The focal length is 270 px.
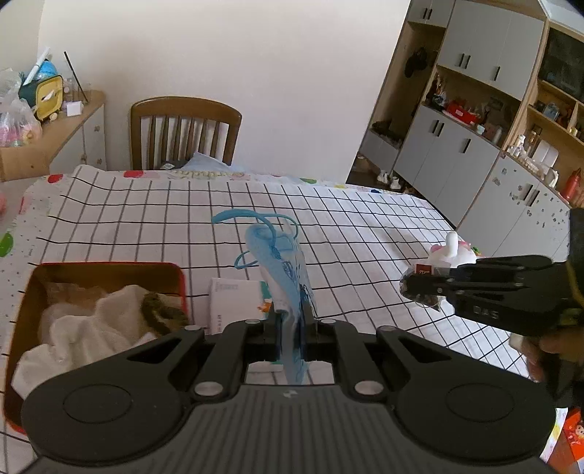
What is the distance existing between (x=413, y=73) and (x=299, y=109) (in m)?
2.273

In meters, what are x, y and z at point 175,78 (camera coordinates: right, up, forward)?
(-0.447, 0.648, 0.865)

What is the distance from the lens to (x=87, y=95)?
0.710 m

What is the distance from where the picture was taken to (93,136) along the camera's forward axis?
0.724 meters

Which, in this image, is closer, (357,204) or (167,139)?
(357,204)

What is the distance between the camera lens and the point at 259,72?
96.8 cm

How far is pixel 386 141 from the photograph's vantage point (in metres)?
2.674

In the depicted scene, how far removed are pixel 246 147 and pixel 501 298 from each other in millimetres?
1200

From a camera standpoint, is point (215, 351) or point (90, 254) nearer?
point (215, 351)

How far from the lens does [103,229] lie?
34.1cm

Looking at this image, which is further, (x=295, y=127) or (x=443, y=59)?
(x=443, y=59)

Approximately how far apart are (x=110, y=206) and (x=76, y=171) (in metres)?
0.113

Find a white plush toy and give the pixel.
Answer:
(453, 252)

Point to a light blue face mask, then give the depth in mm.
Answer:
[281,263], 125 mm

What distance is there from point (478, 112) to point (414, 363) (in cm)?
277.5

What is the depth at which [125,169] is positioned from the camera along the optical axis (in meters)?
1.030

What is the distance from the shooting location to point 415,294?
0.789 ft

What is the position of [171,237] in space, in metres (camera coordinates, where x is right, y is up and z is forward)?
(-0.173, 0.008, 0.373)

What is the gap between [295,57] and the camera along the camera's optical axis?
967 mm

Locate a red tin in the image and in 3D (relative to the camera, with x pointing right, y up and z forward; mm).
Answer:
(175,272), at (-115, -30, 260)

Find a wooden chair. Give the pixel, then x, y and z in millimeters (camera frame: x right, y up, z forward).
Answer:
(184,131), at (-425, 451, 989)
